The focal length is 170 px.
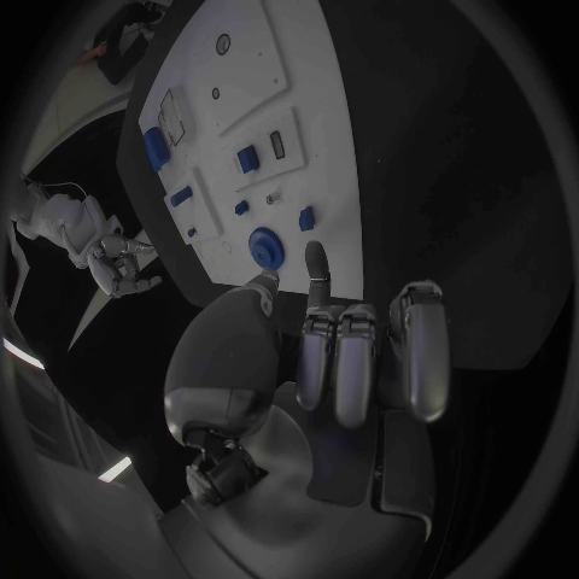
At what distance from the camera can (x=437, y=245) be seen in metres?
0.13

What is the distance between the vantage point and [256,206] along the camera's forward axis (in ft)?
0.70

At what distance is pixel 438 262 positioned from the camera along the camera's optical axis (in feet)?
0.47

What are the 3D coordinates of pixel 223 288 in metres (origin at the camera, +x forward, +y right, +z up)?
(0.387, -0.171, 0.001)

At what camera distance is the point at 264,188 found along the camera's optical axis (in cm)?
19.3

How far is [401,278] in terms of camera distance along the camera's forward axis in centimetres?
17.6

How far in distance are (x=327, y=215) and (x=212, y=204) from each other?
19.4 cm

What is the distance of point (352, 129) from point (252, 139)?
0.351 feet

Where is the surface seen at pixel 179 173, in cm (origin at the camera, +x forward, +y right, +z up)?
(23.5, -21.3, 17.5)

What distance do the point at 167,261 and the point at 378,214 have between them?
25.90 inches

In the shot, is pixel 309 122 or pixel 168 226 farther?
pixel 168 226

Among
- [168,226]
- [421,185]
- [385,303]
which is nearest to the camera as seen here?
[421,185]

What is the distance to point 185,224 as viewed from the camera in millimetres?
295

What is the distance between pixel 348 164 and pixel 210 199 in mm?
220

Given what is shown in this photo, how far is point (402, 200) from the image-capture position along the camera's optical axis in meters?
0.13

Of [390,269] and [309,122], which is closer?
[309,122]

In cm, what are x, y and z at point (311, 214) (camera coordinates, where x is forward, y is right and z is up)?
(17.6, 2.2, 6.8)

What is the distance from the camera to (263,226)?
227 millimetres

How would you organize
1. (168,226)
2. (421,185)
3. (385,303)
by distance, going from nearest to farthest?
(421,185)
(385,303)
(168,226)

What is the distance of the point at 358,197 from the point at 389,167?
4.0 centimetres

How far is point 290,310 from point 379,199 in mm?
215

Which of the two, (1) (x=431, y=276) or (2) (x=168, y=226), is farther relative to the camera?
(2) (x=168, y=226)

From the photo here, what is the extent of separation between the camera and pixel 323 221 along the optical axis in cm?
18.3
